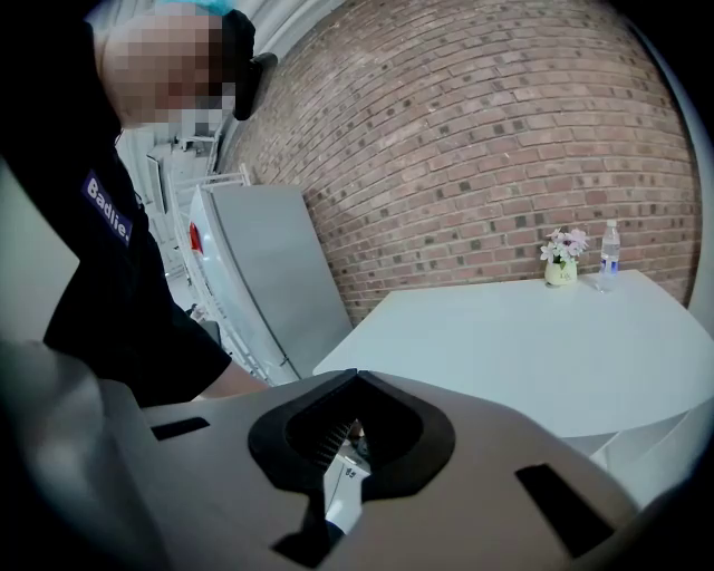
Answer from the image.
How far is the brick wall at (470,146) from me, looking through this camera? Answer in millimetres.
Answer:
Approximately 444 millimetres.
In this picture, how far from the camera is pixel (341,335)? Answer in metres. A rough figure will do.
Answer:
About 1.07 metres.
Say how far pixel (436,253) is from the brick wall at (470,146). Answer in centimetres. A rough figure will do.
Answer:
Somewhere around 45 centimetres.
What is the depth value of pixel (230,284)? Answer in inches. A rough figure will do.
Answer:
The camera is 23 inches from pixel (230,284).
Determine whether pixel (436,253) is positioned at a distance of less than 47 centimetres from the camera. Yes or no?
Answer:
No.
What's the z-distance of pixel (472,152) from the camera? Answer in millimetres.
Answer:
It's roughly 450 millimetres from the lens.
